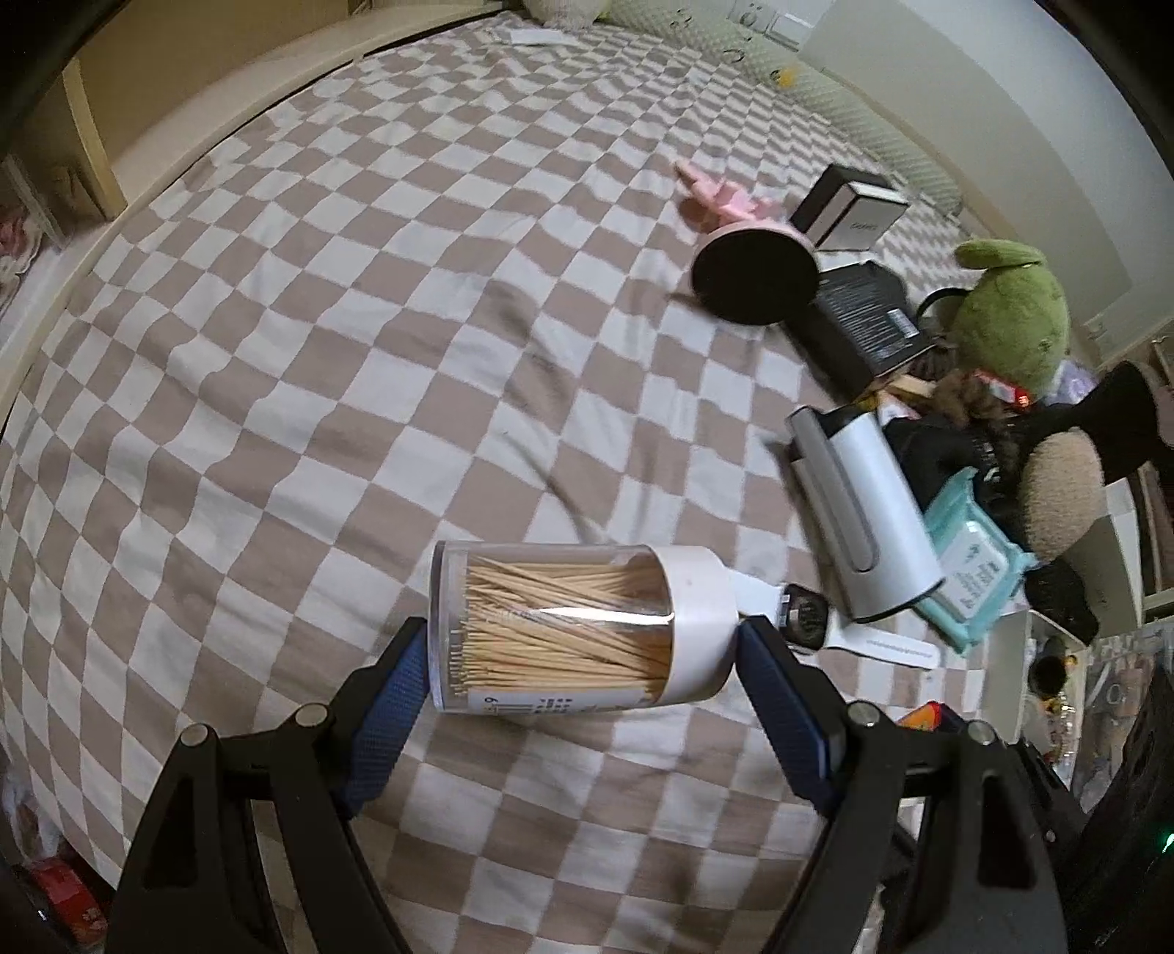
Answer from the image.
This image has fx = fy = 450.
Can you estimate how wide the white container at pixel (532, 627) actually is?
approx. 4.5cm
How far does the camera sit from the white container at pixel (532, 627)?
approx. 11.0cm
